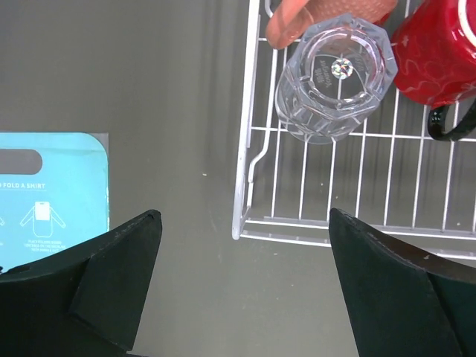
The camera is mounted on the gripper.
From the camera's view, is it untrue that the teal card located at x=52, y=193 is not to the right of the pink mug located at x=286, y=22?

No.

Which side of the red mug located at x=435, y=52, right or left from the camera's view, can a gripper come in from sideways with no risk of bumping the pink mug located at x=286, y=22?

Right.

